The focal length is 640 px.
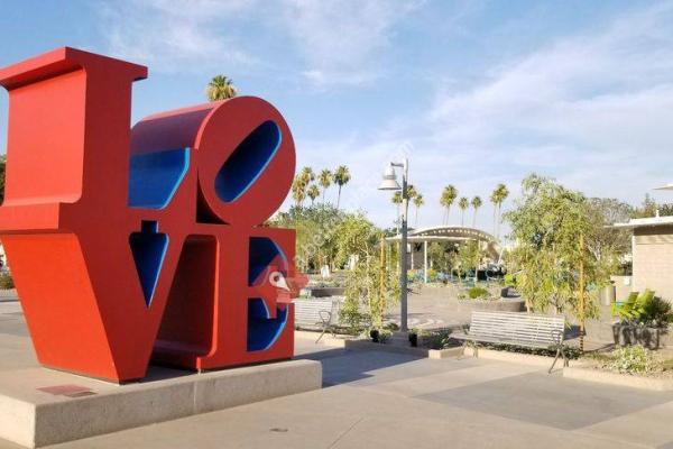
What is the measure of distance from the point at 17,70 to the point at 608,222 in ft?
184

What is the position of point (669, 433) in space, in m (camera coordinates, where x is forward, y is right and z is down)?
(7.57, 3.93, 2.47)

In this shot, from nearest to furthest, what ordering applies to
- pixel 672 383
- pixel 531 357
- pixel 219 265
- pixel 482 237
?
pixel 219 265, pixel 672 383, pixel 531 357, pixel 482 237

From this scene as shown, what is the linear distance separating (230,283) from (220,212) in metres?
0.97

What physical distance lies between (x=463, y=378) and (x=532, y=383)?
111 centimetres

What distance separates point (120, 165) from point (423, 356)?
788cm

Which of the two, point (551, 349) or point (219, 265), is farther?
point (551, 349)

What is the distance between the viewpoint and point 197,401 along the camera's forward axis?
782cm

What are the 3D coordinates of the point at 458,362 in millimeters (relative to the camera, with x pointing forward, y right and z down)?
(12594, 2390, 2699)

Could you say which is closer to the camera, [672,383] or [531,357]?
[672,383]

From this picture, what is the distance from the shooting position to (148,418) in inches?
286

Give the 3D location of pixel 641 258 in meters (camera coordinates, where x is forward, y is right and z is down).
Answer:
(21.19, 10.06, 1.13)

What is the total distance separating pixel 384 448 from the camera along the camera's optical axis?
664 centimetres

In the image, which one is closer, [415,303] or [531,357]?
[531,357]

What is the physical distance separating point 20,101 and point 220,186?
9.53 ft

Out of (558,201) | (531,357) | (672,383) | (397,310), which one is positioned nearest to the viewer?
(672,383)

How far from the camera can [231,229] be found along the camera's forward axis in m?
8.84

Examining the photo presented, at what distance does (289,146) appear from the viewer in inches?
380

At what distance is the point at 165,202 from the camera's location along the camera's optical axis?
8055 mm

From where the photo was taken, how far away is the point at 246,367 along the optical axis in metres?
8.89

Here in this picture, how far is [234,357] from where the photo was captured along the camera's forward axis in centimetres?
879

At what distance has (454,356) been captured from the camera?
43.0 ft

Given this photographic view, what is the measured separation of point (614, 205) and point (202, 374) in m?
58.0
